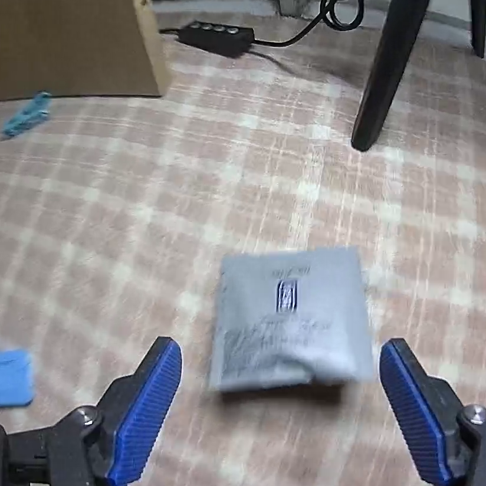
Q: Pulled directly away from the camera, would the power strip lead the way ahead of the grey foil pouch?
A: yes
Q: If a fog effect that thickens with distance were added to this image, which of the power strip or the grey foil pouch would stay more clearly visible?
A: the grey foil pouch
